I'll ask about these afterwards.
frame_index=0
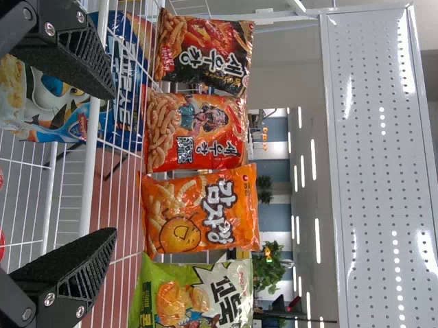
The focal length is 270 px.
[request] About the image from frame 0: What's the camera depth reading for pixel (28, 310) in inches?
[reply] about 3.7in
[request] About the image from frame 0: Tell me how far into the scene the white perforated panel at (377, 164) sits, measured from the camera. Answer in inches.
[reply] about 20.0in
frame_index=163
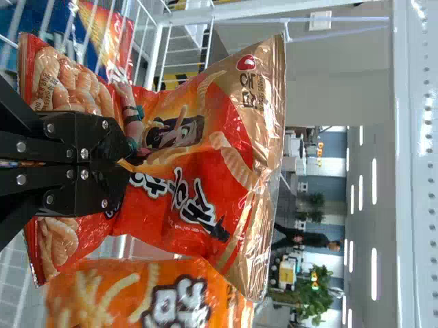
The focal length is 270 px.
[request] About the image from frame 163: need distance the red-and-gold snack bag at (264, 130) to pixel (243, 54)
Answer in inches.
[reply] about 2.2in
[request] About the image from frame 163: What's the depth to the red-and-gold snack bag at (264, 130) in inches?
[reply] about 6.5in
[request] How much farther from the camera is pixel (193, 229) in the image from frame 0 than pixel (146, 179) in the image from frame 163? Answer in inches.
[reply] 11.8in
